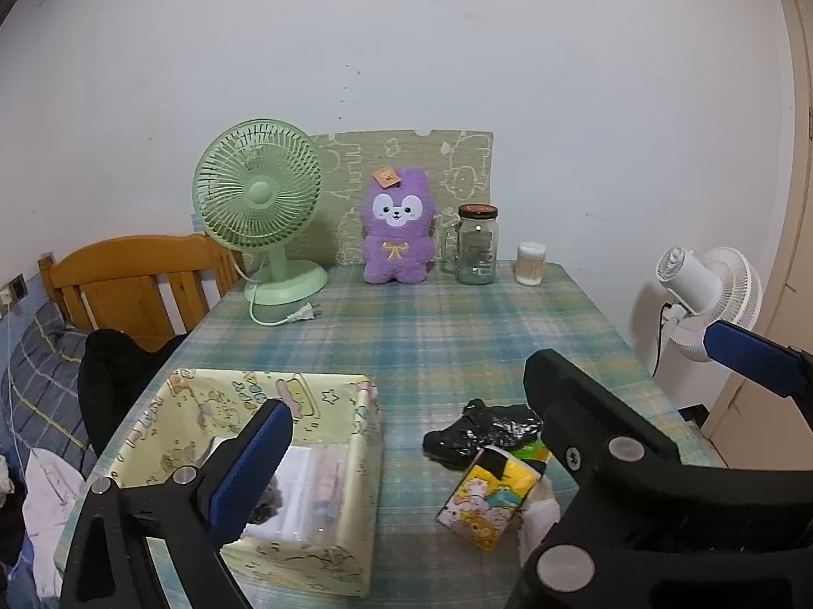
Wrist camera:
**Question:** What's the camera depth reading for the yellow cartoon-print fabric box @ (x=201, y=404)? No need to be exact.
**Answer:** The distance from the camera to the yellow cartoon-print fabric box @ (x=201, y=404) is 27 cm.

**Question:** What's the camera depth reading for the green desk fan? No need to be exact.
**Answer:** The distance from the camera to the green desk fan is 44 cm.

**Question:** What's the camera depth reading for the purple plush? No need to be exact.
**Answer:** The distance from the camera to the purple plush is 60 cm.

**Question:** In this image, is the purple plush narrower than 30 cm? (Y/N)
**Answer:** Y.

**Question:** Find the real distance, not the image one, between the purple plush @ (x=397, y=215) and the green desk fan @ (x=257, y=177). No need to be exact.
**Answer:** In the real scene, the purple plush @ (x=397, y=215) and the green desk fan @ (x=257, y=177) are separated by 26 cm, point to point.

